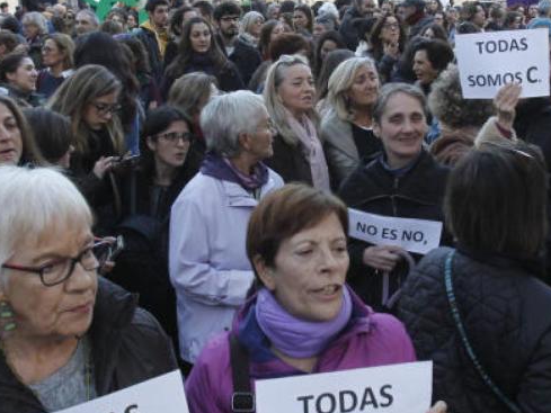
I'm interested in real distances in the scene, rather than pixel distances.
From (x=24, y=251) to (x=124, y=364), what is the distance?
40 cm

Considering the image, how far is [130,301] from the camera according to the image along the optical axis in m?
2.50

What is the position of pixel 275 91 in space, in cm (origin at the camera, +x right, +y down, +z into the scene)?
(0, -69, 565)

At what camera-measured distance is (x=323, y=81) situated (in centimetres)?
732

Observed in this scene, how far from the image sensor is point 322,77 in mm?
7323

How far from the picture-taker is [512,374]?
2.64 metres

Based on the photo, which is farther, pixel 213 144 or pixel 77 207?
pixel 213 144

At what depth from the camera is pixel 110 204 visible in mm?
4892

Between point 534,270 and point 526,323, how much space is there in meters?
0.21

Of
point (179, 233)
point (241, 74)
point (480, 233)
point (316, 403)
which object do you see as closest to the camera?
point (316, 403)

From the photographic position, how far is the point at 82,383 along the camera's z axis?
2474mm

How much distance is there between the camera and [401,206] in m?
4.42

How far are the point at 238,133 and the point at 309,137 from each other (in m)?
1.41

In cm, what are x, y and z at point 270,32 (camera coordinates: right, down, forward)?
(-5, -196, 1055)

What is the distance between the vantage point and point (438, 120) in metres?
5.82

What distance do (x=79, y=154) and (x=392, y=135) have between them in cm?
189

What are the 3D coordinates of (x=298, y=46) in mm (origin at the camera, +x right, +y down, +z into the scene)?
(200, -1417, 8330)

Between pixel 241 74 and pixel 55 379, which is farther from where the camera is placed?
pixel 241 74

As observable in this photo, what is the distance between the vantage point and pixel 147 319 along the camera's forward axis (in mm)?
2586

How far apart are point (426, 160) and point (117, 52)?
3.37 m

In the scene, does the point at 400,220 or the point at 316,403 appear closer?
the point at 316,403

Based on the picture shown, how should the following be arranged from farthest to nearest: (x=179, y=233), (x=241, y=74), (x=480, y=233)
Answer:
(x=241, y=74)
(x=179, y=233)
(x=480, y=233)

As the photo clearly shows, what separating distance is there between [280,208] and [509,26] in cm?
1130
